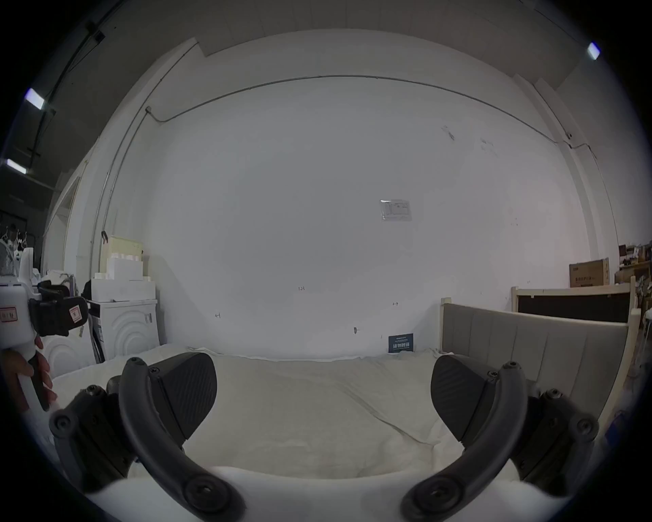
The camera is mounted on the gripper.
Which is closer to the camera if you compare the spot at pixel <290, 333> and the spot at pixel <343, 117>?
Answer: The spot at pixel <290, 333>
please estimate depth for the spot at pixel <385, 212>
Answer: 1.27 m
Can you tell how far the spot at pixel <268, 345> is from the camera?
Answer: 1.19 m
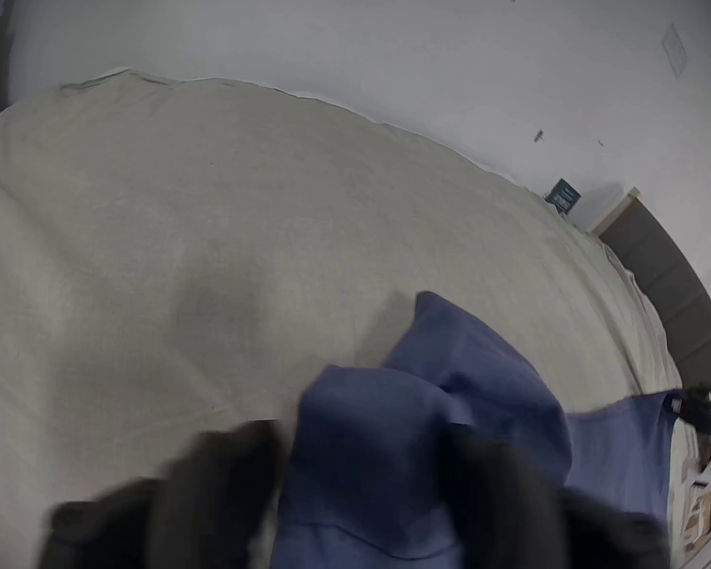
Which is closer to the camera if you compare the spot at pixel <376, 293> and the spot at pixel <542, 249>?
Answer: The spot at pixel <376, 293>
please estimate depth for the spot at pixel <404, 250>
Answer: 0.22 m
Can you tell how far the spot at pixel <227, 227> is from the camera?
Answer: 0.17 m
